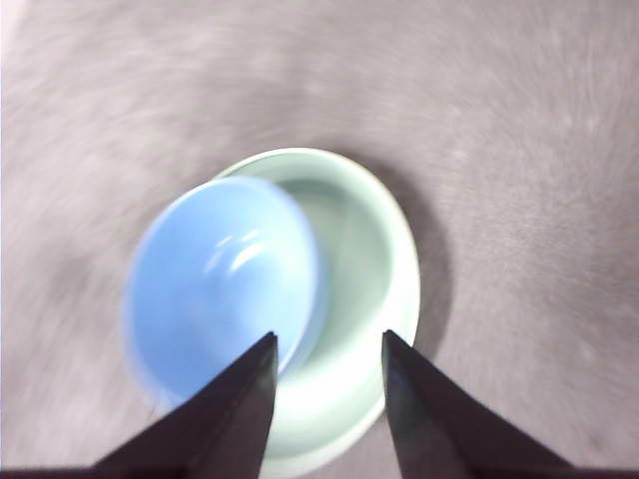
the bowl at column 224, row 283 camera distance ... 30.8 centimetres.
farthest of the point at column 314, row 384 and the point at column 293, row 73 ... The point at column 293, row 73.
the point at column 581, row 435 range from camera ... 20.6 centimetres.
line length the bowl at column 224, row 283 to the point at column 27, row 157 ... 35.7 centimetres.
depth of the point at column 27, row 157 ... 51.0 centimetres.
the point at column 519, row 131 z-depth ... 25.6 centimetres.
